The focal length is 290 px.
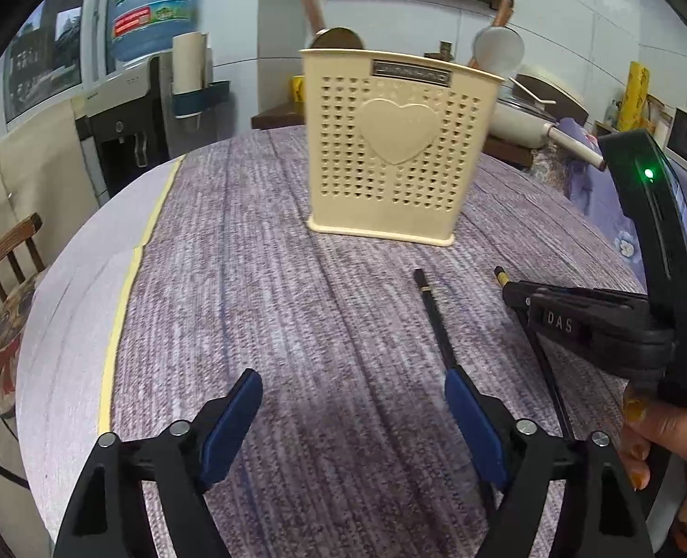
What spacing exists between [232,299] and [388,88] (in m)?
0.178

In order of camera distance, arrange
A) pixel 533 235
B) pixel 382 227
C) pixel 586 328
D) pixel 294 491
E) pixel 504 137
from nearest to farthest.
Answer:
1. pixel 586 328
2. pixel 294 491
3. pixel 382 227
4. pixel 533 235
5. pixel 504 137

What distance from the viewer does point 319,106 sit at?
172mm

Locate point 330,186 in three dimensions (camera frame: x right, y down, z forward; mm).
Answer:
(-11, -74, 219)

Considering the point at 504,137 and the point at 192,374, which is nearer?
the point at 192,374

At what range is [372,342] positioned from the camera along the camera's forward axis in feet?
0.546

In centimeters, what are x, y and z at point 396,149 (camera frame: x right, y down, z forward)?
(3.8, -9.4, 18.8)

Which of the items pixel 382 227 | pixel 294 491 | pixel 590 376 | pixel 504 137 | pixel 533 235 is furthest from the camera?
pixel 504 137

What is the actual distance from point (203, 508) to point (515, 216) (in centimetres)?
37.9

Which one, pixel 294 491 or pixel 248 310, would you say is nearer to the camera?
pixel 294 491

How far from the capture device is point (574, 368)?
148 millimetres

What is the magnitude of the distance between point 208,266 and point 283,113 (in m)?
0.674

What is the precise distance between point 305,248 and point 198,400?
142mm

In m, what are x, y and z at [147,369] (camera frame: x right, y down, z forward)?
(-0.124, 0.054, 0.141)

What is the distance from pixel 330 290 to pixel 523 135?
0.718 m

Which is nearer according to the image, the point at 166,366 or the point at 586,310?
the point at 586,310

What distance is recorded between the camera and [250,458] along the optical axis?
11.3 centimetres

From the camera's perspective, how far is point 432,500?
0.323ft

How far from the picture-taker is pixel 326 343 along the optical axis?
0.541 ft

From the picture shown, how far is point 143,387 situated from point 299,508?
0.114m

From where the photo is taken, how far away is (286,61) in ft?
2.522

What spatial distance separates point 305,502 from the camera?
99 millimetres

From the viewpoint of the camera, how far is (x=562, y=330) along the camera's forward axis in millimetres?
92
